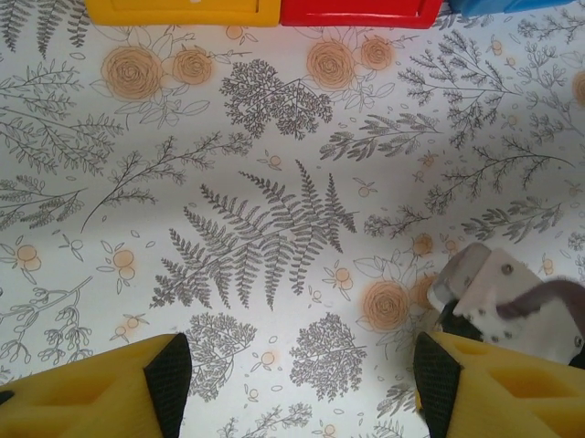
<question>How close are the fingertips to the red bin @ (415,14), distance-wise, in millimeters? Answer in JSON.</question>
<answer>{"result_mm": 269}</answer>
